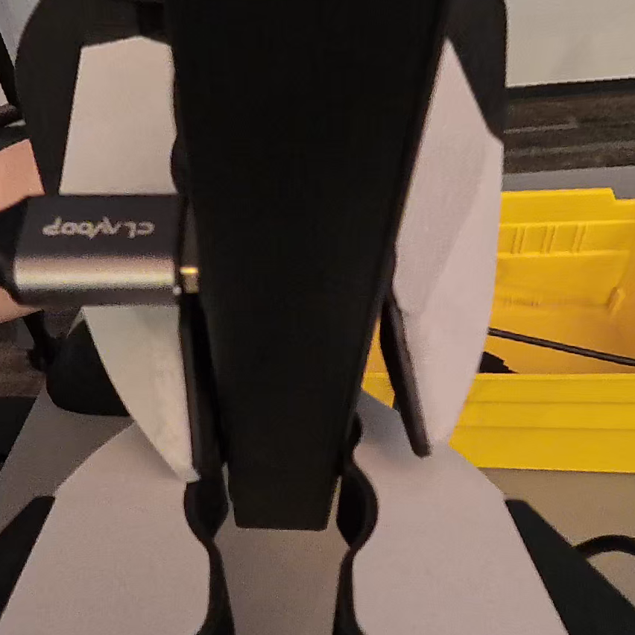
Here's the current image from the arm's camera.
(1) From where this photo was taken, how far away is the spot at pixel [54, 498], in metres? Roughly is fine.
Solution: 0.09m
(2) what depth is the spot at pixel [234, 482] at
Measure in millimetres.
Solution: 110mm
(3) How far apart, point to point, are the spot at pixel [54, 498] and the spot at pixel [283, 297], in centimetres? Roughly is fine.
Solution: 5cm
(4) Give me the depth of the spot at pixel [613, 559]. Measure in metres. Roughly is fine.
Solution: 0.35m
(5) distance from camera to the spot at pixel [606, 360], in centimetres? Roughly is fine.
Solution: 46cm
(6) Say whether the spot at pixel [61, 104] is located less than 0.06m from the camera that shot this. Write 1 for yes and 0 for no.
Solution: 0
